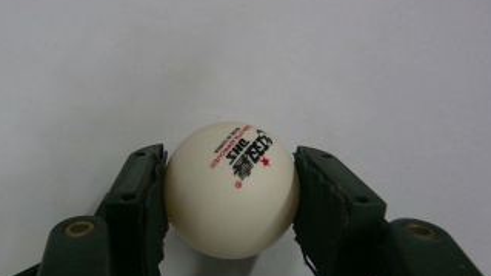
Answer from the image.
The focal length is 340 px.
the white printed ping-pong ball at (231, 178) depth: 7.4 centimetres
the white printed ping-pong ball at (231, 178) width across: 3.3 centimetres
